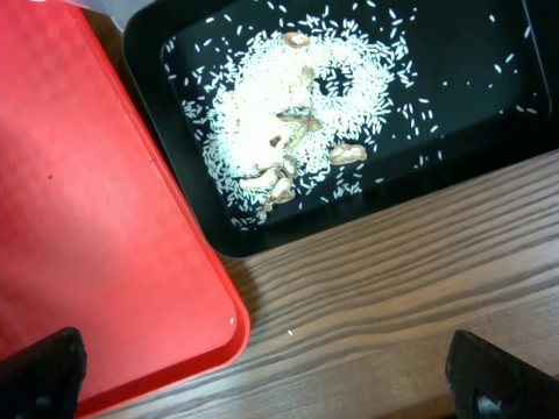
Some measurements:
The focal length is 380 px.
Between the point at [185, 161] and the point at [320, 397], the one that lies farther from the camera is the point at [320, 397].
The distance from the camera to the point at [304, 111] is 0.28 m.
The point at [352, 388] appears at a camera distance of 0.34 m.
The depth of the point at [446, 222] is 0.29 m.
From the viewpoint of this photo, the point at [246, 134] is 0.29 m away.
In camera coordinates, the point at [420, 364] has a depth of 0.32 m.
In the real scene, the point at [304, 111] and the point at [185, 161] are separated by 0.10 m, point to point.
